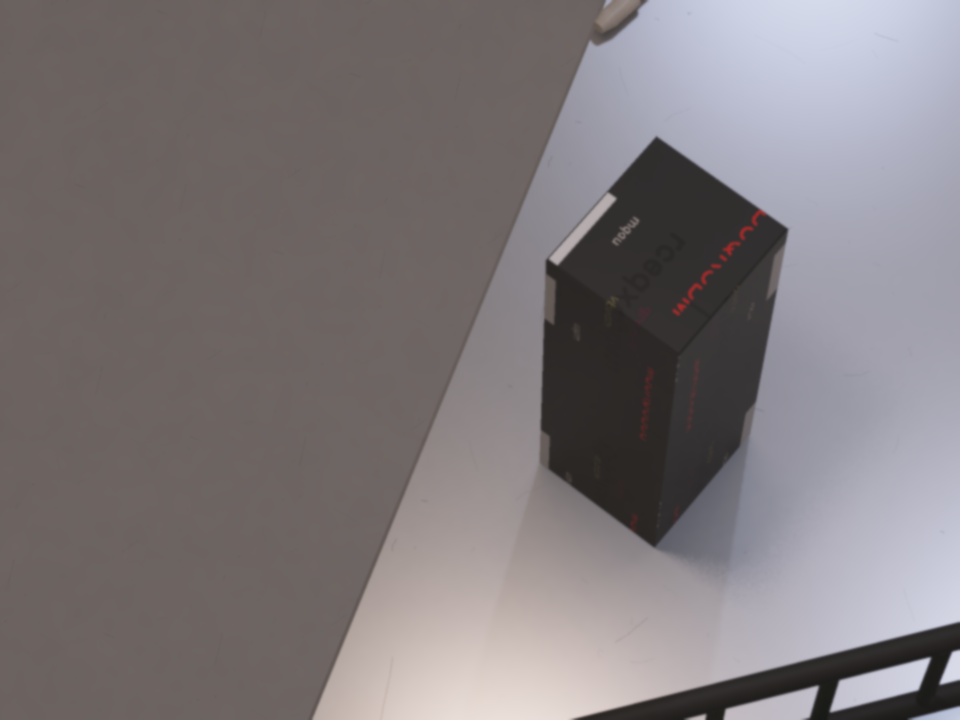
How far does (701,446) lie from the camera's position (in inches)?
51.53

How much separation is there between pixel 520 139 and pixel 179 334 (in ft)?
0.967

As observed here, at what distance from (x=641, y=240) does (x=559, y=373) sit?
0.100m

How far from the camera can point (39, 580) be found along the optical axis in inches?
87.03

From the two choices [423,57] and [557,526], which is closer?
[557,526]

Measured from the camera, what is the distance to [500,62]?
2.378 m

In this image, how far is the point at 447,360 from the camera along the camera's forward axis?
2.278 meters

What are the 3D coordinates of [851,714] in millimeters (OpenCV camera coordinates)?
(155, 148, 1314)

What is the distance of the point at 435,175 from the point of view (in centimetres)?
234.0

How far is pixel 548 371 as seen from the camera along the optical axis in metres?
1.280

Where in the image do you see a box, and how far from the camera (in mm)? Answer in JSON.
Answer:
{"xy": [656, 338], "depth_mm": 1177}

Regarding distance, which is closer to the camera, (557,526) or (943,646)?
(943,646)

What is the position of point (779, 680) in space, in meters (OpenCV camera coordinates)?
(0.117, 0.126, 1.235)

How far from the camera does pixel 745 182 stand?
143.1 centimetres

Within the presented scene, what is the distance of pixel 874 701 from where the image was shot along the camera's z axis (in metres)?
1.319

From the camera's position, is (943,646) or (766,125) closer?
(943,646)

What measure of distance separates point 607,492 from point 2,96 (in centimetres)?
113.4

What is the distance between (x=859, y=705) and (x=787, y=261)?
21.3 centimetres
